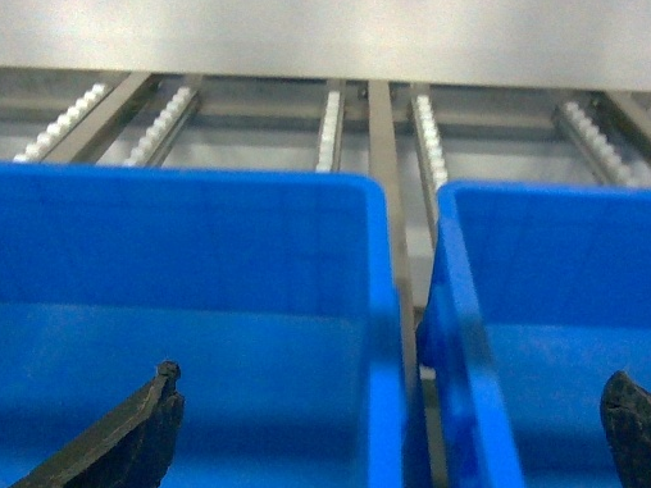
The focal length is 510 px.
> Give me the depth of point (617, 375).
Approx. 102 millimeters
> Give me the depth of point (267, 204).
Approx. 426 millimeters
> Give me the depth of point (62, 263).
Approx. 481 millimeters
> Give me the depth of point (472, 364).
Approx. 281 millimeters
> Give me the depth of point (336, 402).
Approx. 435 millimeters
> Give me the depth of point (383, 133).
Approx. 822 millimeters
